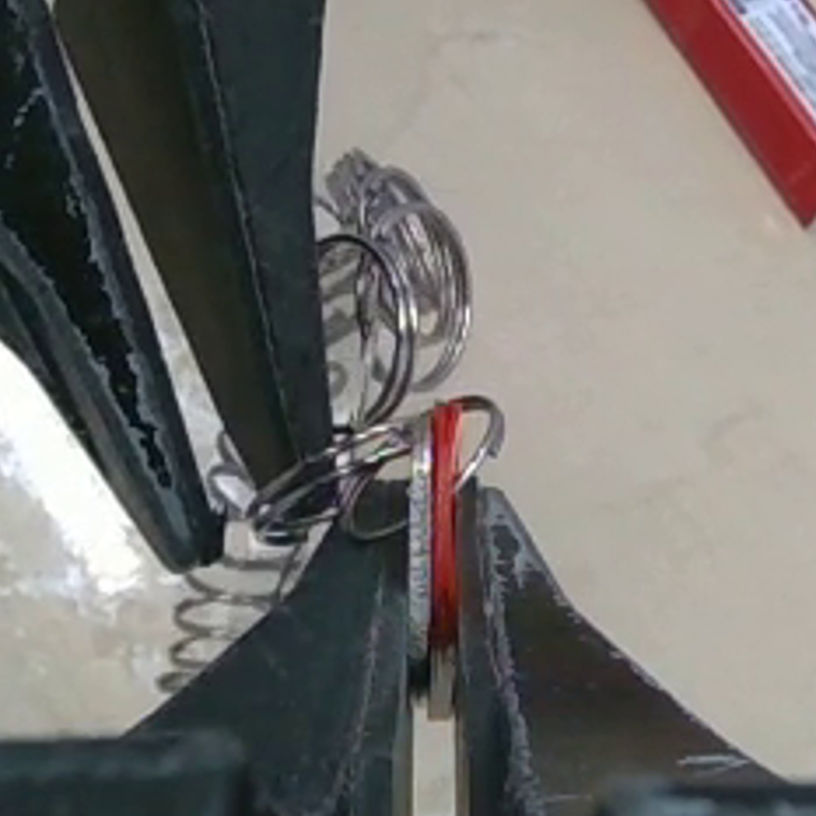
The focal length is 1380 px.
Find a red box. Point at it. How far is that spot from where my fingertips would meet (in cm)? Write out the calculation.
Where the fingertips would meet: pixel (434, 509), depth ≈ 14.9 cm
Red box: pixel (807, 110), depth ≈ 63.5 cm
Forward = object depth − fingertip depth = 63.5 − 14.9 = 48.6 cm
Right of the fingertips ≈ 16.7 cm
Down from the fingertips ≈ -12.5 cm
Total distance = √(forward² + right² + down²) = √(48.6² + 16.7² + (-12.5)²) = 52.9 cm
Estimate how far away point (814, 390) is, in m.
0.616
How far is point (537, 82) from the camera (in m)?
0.662
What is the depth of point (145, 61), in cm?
13.7
